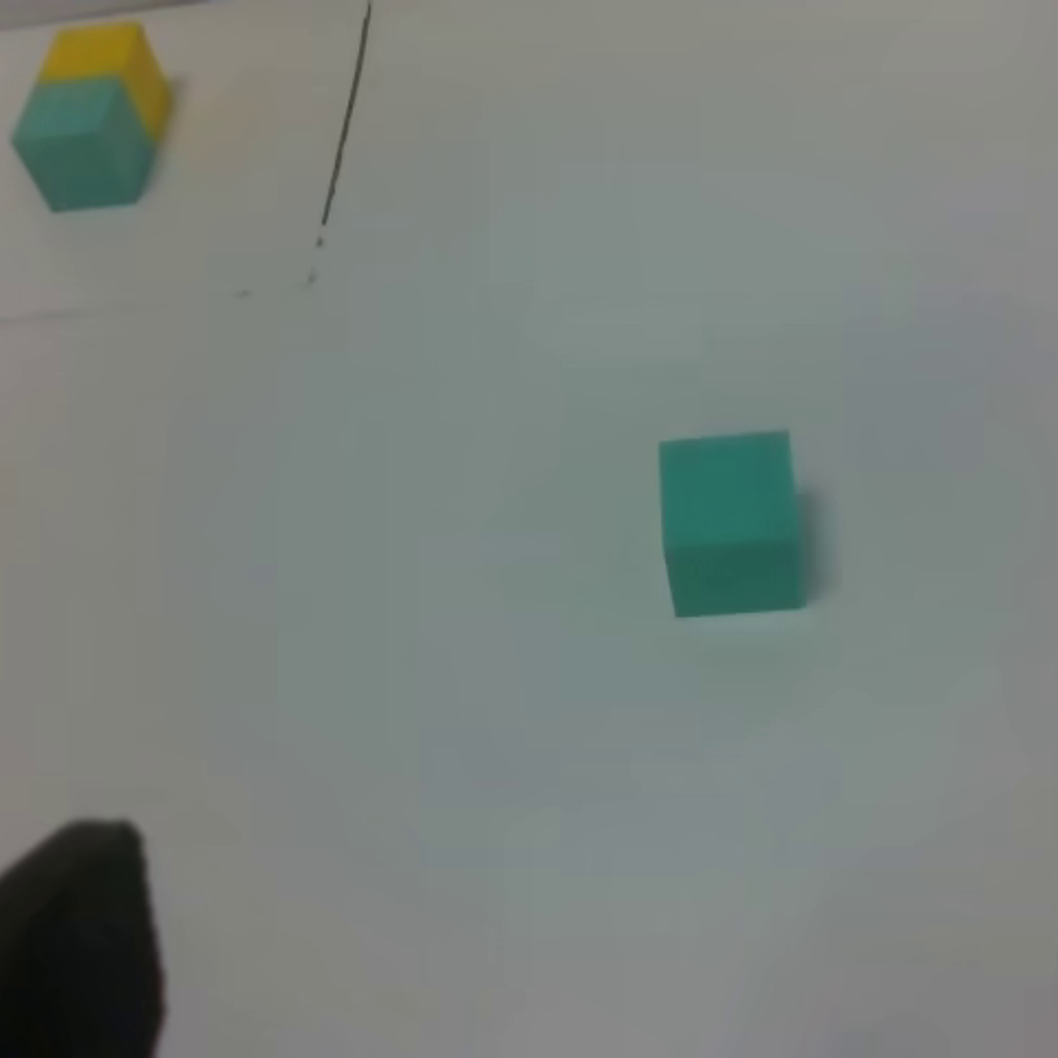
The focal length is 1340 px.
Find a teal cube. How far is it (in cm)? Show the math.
Location: (732, 552)
Edges: (724, 438), (739, 611)
Size in the image = sqrt((739 - 724)**2 + (611 - 438)**2) = 174 px
Physical size ~ 5.4 cm
Distance = focal length * physical size / size in the image = 1340 * 5.4 / 174 = 41.6 cm
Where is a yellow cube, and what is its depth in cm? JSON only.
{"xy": [111, 49], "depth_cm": 57.9}
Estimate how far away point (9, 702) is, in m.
0.43
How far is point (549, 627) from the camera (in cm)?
42.4
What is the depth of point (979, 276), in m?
0.49
